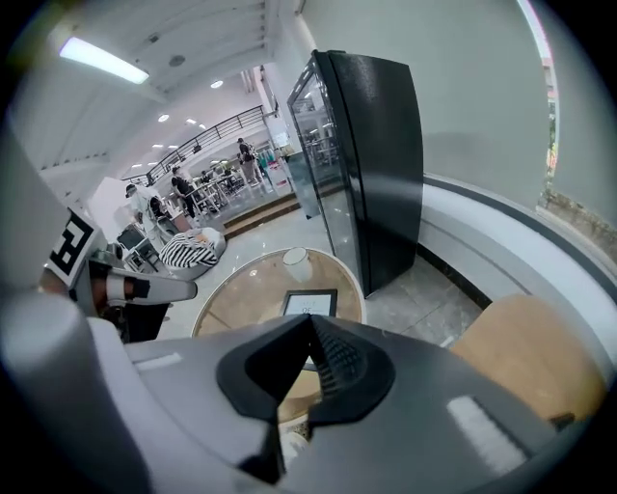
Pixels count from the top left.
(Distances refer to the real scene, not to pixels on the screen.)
Q1. Distance from the spot at pixel <274, 163> to the spot at pixel <228, 231>? Use a full sentence.
A1. The actual distance between the spot at pixel <228, 231> and the spot at pixel <274, 163> is close to 1.49 m.

Q2. How far does the spot at pixel <437, 194> lie from the point of view of this shot? Use a full sentence.
A2. From the lens, the spot at pixel <437, 194> is about 0.72 m away.

Q3. Does the spot at pixel <228, 231> lie farther from the camera than the spot at pixel <388, 162>?
A3. yep

Q4. I'd like the distance from the camera to the spot at pixel <274, 163>. Use a full sentence.
A4. The distance from the camera to the spot at pixel <274, 163> is 2.51 m.

Q5. Need the camera-distance difference: the spot at pixel <280, 177> minus the spot at pixel <408, 222>. Use a full sentence.
A5. The spot at pixel <280, 177> is more remote from the camera than the spot at pixel <408, 222> by 1.76 m.

Q6. Between the spot at pixel <326, 241> and the spot at pixel <280, 177>, how far is it? Use a full sentence.
A6. Taking depth into account, the spot at pixel <280, 177> and the spot at pixel <326, 241> are 1.63 m apart.

Q7. Camera-to-spot at pixel <326, 241> range? Tell me briefly.
A7. The depth of the spot at pixel <326, 241> is 1.39 m.

Q8. Find the real distance, not the image one, between the spot at pixel <437, 194> and the spot at pixel <408, 222>. Reply in plain English.
A8. Straight-line distance, the spot at pixel <437, 194> to the spot at pixel <408, 222>: 0.41 m.

